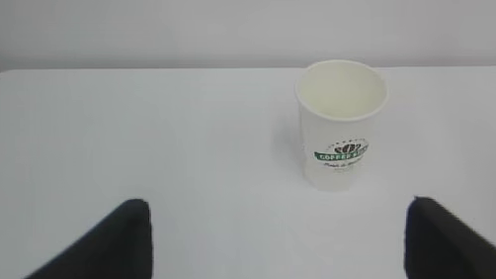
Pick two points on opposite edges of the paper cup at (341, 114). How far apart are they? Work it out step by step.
Physical size ≈ 13.8 cm
Edges: (341, 60), (341, 190)
Size in pixels = 190 - 60 = 130 px
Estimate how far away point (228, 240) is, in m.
0.474
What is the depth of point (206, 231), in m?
0.482
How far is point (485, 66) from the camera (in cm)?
69.3
